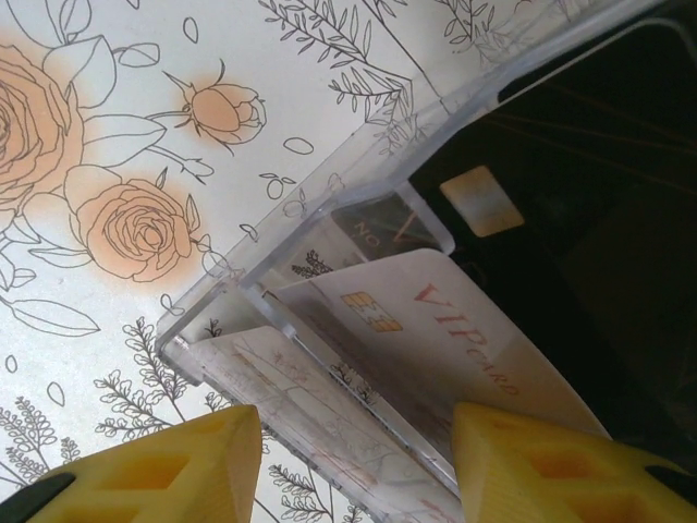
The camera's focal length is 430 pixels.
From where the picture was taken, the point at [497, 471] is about 2.6in away.
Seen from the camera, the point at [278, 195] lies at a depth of 4.8in.
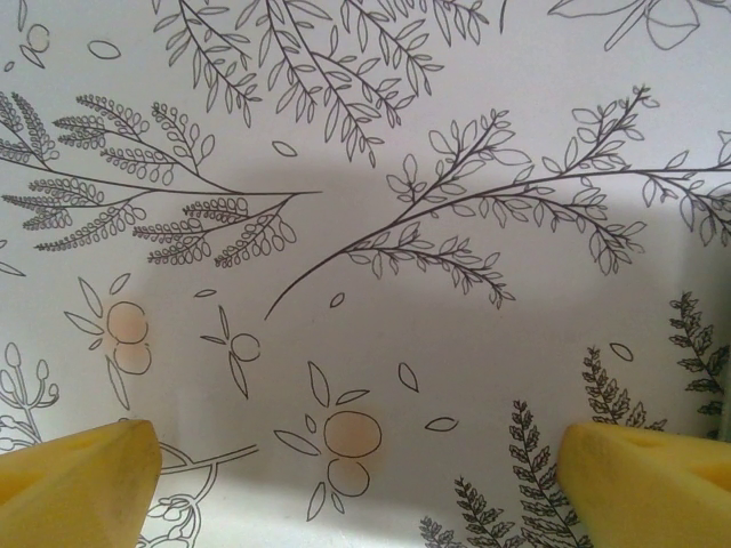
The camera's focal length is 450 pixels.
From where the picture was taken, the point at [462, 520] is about 3.8in away.
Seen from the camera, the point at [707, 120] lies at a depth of 3.2in.
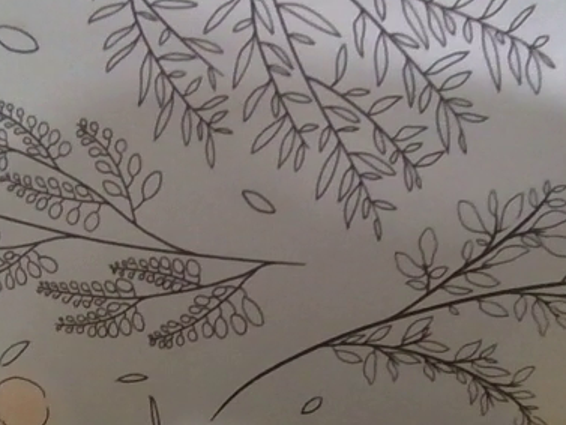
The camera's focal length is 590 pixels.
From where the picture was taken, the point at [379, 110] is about 3.6in away.
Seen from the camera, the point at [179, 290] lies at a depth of 3.7in.
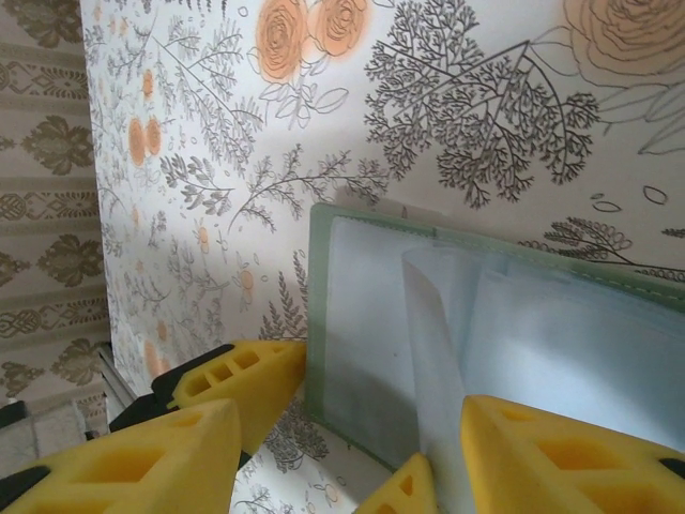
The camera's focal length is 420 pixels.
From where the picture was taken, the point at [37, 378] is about 20.9in away.
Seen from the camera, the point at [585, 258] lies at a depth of 4.3in.
